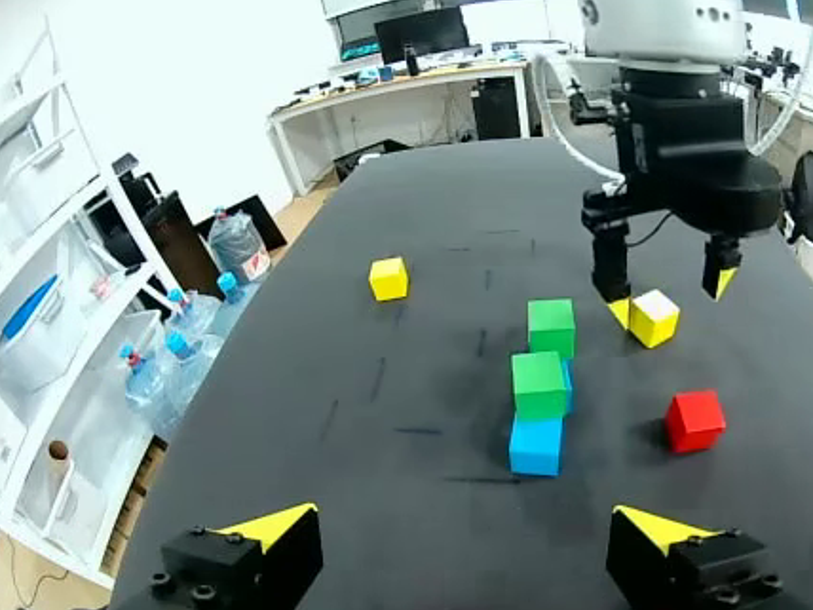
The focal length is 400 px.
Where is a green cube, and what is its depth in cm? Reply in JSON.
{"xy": [540, 384], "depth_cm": 22.5}
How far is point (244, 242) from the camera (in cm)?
176.2
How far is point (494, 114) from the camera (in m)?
2.070
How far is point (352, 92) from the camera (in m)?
2.013
